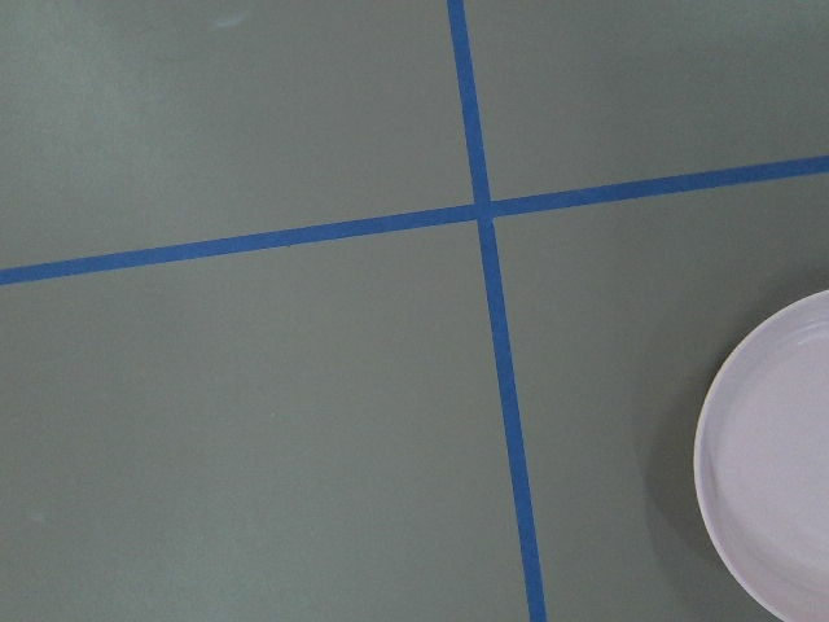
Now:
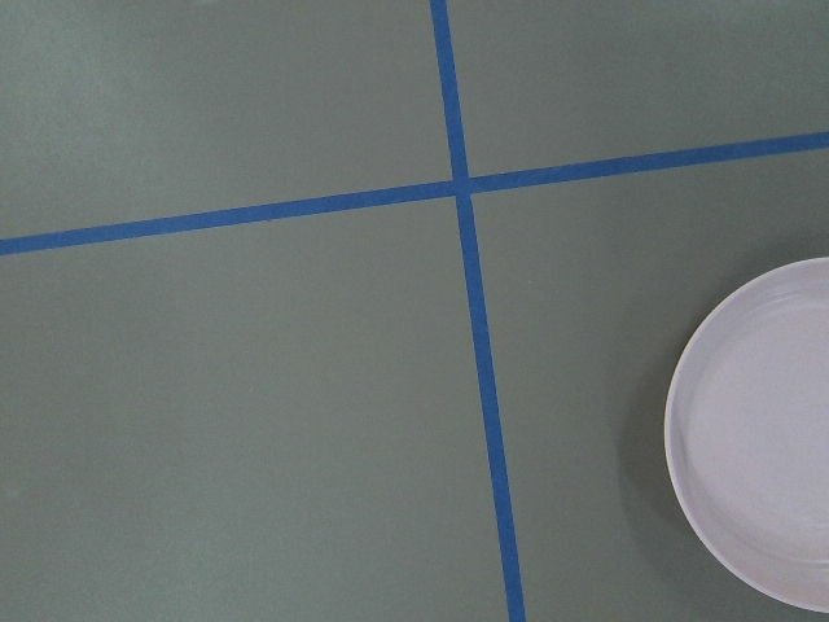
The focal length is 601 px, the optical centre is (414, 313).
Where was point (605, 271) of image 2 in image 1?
[631, 296]
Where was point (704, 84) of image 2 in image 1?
[733, 102]
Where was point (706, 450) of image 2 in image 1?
[736, 479]
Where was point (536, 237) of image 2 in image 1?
[560, 261]
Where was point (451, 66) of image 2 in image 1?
[472, 87]
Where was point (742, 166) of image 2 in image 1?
[774, 186]
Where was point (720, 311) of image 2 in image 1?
[752, 339]
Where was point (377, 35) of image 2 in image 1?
[396, 56]
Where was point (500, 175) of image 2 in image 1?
[523, 198]
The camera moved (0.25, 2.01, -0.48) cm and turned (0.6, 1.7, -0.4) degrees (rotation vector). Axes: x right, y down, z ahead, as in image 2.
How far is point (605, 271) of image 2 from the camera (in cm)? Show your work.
Same point in image 1: (631, 296)
Lens distortion: small
Corrected for the turn = (631, 296) rotated by (-0.6, -1.7, 0.4) degrees = (611, 304)
Parallax in y = 304 - 271 = 33 px
Pixels from centre = 304 - 313 = -9 px
Depth = (focal length * move down - pixels from centre * move ahead) / parallax = (601 * 2.01 - (-9) * (-0.48)) / 33 = (1208.01 - 4.32) / 33 = 1203.69 / 33 = 36.5 cm
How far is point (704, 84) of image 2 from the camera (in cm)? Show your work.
Same point in image 1: (733, 102)
Lens distortion: small
Corrected for the turn = (733, 102) rotated by (-0.6, -1.7, 0.4) degrees = (711, 114)
Parallax in y = 114 - 84 = 30 px
Pixels from centre = 114 - 313 = -199 px
Depth = (focal length * move down - pixels from centre * move ahead) / parallax = (601 * 2.01 - (-199) * (-0.48)) / 30 = (1208.01 - 95.52) / 30 = 1112.49 / 30 = 37.1 cm
